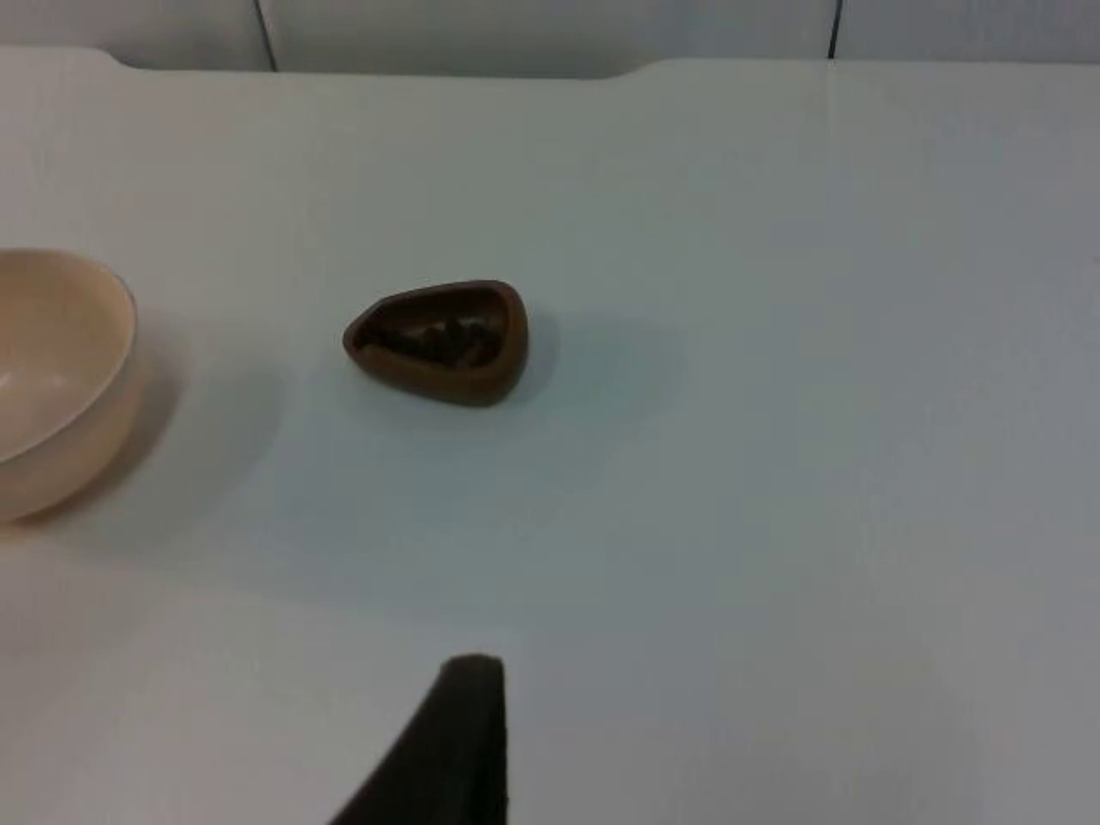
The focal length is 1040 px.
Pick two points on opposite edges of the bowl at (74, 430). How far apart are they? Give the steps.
True span ≈ 12.1 cm
Edges: (70, 253), (70, 495)
Apparent span = 495 - 253 = 242 px
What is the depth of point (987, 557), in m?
0.46
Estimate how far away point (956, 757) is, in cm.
40.0
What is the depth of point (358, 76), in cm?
73.7
